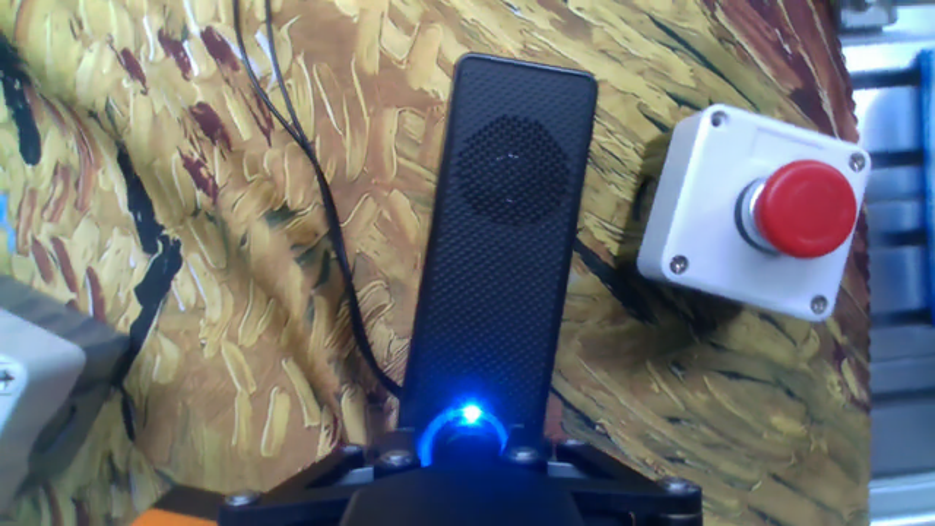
1. In top-left-origin pixel coordinates, is the y of the red push button near (807, 203) minus the y of the speaker positive or negative?
Positive
2. With x increasing to the right across the image, is the x-coordinate of the red push button near (807, 203) greater than that of the speaker?
Yes
